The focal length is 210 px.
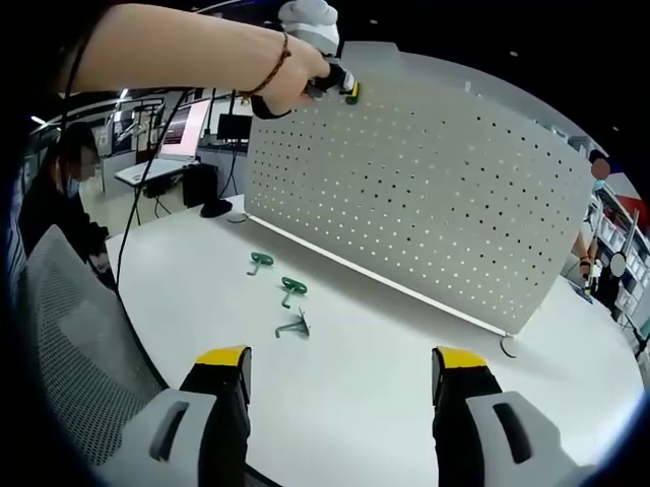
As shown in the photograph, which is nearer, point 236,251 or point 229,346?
point 229,346

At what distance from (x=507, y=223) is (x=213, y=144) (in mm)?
3151

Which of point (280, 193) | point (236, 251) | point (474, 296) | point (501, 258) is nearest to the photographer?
point (501, 258)

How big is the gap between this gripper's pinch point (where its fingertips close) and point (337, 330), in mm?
167

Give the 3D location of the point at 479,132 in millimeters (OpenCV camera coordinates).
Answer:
(213, -174, 233)

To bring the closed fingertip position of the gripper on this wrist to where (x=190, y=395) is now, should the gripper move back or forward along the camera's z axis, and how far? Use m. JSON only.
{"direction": "back", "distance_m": 0.075}

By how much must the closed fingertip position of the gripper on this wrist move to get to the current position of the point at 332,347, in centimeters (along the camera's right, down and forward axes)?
(-1.7, 7.1, 12.8)

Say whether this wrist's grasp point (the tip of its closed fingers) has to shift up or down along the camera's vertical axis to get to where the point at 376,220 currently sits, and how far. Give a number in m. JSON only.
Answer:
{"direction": "up", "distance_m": 0.105}

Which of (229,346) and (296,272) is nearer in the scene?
(229,346)

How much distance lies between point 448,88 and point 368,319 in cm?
38.4

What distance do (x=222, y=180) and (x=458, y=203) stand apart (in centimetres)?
260.5

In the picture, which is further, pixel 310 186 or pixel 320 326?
pixel 310 186

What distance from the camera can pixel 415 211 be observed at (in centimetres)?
33.1

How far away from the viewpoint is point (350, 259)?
427 mm

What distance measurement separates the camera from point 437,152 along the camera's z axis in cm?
28.0

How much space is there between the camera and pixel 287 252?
0.434 meters

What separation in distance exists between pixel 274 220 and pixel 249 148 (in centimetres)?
19.8

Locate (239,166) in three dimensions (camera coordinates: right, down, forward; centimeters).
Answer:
(-110.5, -92.8, 211.8)

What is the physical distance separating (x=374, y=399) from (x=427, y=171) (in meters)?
0.323

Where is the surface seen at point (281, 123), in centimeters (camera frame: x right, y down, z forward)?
(-11.8, -26.9, 39.2)

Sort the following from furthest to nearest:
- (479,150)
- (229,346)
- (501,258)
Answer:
(501,258) > (479,150) > (229,346)

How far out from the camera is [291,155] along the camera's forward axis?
409 mm

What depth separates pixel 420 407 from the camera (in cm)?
18.9

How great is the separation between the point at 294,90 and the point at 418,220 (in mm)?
270

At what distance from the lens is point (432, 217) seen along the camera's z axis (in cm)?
32.3

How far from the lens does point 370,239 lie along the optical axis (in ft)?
1.280

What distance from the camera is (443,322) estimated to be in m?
0.331
